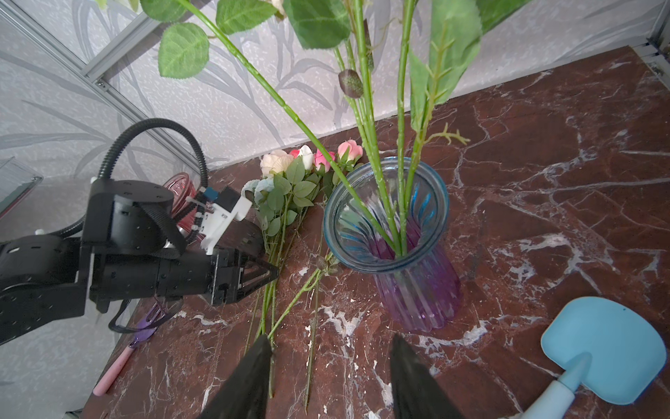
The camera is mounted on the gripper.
How far from the camera would you say the surface at (x=492, y=133) is? [inches] 16.9 in
Please compare the surface at (x=426, y=241) and the surface at (x=208, y=276) and say which is nearer to the camera. the surface at (x=426, y=241)
How far back from the lens is the flat pale-blue scraper at (x=602, y=348)? [inches] 9.3 in
Tell which is farther away: the surface at (x=265, y=42) or the surface at (x=370, y=317). the surface at (x=265, y=42)
What's the distance from my viewpoint to the surface at (x=308, y=360)? [inches] 14.8 in
How far off is the surface at (x=220, y=330) from whoever took this picture? [inches] 19.2 in
The surface at (x=492, y=133) from the flat pale-blue scraper at (x=602, y=348), distance? [inches] 12.8 in
